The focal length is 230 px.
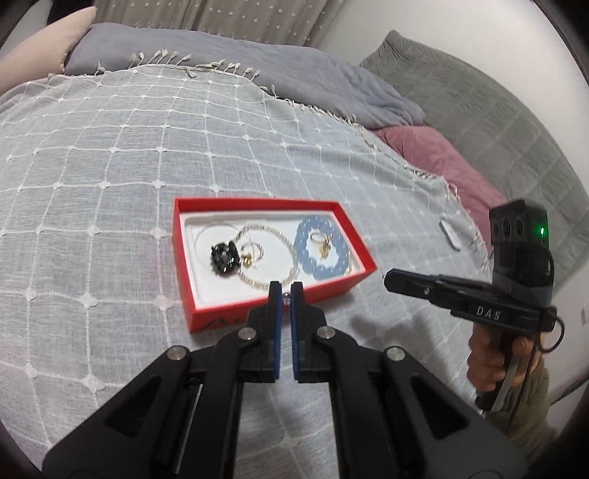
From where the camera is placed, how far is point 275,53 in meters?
0.841

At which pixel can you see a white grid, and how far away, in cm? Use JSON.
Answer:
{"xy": [110, 165], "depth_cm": 21.3}

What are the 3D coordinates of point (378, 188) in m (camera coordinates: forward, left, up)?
(0.465, -0.206, 0.097)

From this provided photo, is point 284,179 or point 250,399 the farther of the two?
point 284,179

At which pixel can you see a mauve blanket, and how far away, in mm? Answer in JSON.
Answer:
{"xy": [441, 162], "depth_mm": 668}

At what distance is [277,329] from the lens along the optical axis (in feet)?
0.266

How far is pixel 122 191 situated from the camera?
0.664ft

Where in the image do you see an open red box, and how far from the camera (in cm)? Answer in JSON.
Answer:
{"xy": [257, 202], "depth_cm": 20.4}

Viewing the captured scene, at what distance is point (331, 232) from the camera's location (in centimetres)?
23.9

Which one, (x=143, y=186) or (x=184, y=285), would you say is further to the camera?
(x=143, y=186)

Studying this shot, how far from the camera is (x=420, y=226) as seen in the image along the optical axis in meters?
0.457

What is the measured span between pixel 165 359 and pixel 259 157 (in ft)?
1.078

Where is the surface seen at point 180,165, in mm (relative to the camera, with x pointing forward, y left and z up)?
(261, 134, 86)

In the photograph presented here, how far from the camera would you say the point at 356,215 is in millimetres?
360

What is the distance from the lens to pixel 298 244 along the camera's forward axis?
214mm

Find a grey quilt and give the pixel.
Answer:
(478, 110)

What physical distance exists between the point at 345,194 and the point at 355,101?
2.193 feet

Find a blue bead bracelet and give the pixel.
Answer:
[300,243]

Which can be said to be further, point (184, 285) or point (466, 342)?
point (466, 342)

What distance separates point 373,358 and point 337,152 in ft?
1.406

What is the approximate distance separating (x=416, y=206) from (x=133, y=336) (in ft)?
2.031

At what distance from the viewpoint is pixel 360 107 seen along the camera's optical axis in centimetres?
76.9

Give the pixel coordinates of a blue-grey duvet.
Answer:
(257, 62)
